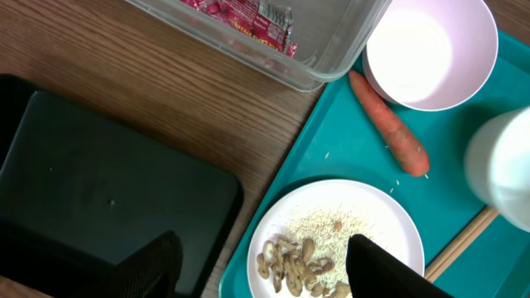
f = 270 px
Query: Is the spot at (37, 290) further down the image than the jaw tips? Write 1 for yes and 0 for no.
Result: 1
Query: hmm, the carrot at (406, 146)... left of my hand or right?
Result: right
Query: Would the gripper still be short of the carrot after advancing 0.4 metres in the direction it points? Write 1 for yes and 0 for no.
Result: 0
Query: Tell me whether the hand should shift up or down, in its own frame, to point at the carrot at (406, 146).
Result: down
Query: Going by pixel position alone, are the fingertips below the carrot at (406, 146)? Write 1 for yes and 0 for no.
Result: 1
